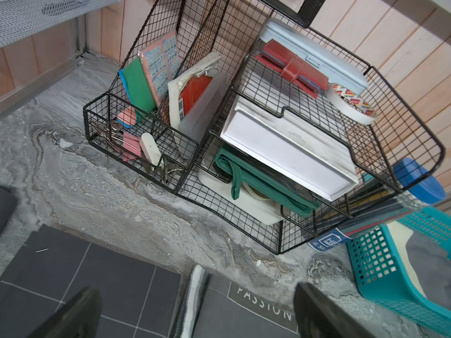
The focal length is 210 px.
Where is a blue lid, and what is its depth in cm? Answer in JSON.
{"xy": [427, 190], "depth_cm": 27.2}
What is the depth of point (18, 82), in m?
0.417
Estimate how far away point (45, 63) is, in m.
0.463
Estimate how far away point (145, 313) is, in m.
0.245
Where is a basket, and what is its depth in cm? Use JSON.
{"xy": [217, 19], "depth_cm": 47.6}
